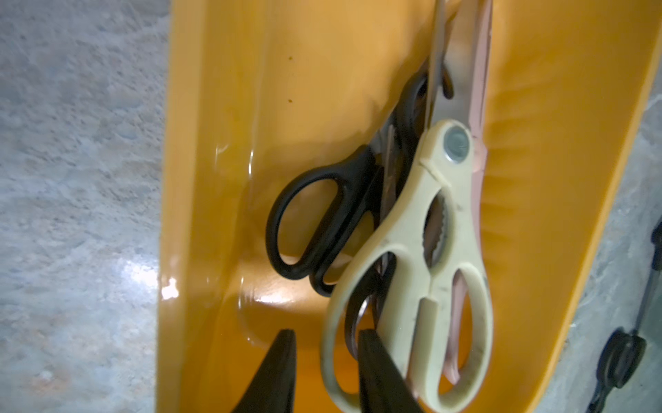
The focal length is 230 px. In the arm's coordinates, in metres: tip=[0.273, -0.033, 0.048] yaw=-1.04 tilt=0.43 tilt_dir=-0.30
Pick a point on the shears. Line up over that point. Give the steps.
Shears: at (440, 221)
Going straight down, the gripper lands at: (305, 295)
Error right in the image ≈ 0.052 m
Error up in the image ≈ 0.044 m
Image right, in the arm's axes = (cos(yaw), sin(yaw)) = (cos(-1.04), sin(-1.04)) = (0.506, -0.862)
Image up, in the arm's axes = (-sin(yaw), cos(yaw)) = (0.862, 0.506)
Move = error right × image right + error up × image up = 0.052 × (0.506, -0.862) + 0.044 × (0.862, 0.506) = (0.064, -0.023) m
Goal = tip + move = (0.273, -0.033) + (0.064, -0.023) = (0.337, -0.056) m
Distance to move = √(0.064² + (-0.023)²) = 0.068 m
Already lined up (within 0.02 m)? 0.068 ≥ 0.02, so no
